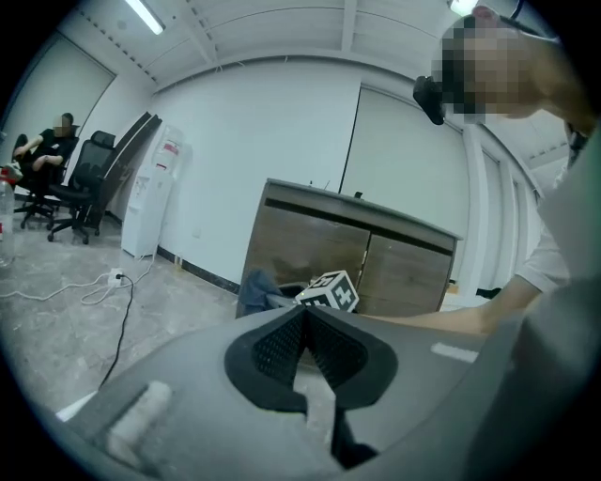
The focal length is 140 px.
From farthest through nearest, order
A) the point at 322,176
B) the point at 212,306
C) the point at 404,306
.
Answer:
the point at 322,176 → the point at 212,306 → the point at 404,306

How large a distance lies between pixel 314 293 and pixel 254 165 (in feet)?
3.69

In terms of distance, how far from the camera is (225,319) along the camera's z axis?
2.279 feet

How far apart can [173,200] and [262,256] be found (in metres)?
1.35

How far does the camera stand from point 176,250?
1055 mm

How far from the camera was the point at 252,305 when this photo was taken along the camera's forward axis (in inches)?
11.79

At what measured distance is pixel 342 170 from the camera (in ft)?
3.28

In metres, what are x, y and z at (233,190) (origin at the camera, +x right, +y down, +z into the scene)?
(-0.550, -0.375, 1.036)

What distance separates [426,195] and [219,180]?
1.87 metres

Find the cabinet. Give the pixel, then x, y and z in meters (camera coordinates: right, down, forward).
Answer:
(347, 253), at (0.145, 0.051, 0.434)

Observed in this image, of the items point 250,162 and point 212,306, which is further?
point 250,162

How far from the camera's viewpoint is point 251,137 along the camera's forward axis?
3.413 ft

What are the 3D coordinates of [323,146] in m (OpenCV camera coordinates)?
(0.170, -0.727, 1.009)

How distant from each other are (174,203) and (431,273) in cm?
189.0

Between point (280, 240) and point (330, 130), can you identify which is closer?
point (280, 240)

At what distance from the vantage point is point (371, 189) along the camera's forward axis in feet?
3.60

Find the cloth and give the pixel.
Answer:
[256, 288]

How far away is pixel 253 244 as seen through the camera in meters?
0.46

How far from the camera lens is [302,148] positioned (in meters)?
1.02
